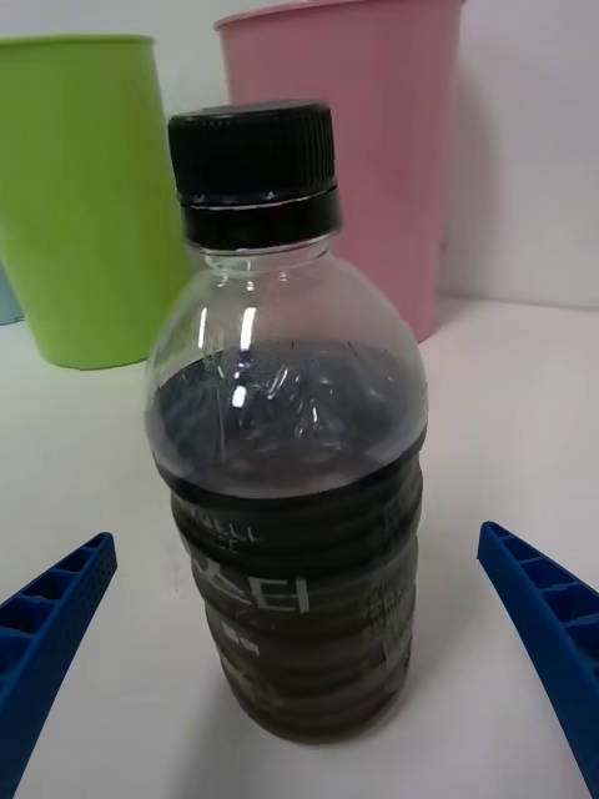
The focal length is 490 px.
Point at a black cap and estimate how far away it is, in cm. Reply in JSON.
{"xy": [255, 155], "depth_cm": 8.0}
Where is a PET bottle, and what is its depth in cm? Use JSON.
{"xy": [288, 437], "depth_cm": 9.4}
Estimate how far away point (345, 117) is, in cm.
28.5
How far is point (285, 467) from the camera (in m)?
0.094
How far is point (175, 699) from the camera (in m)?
0.177
